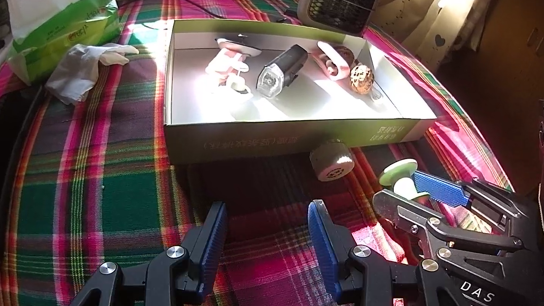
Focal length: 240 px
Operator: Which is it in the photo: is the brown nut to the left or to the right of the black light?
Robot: right
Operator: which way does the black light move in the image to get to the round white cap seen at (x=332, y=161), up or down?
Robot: down
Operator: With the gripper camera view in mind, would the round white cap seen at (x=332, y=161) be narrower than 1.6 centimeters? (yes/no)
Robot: no
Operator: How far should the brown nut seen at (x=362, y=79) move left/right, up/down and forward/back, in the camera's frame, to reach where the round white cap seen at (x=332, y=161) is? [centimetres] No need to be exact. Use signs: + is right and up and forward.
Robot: [-6, -8, -8]
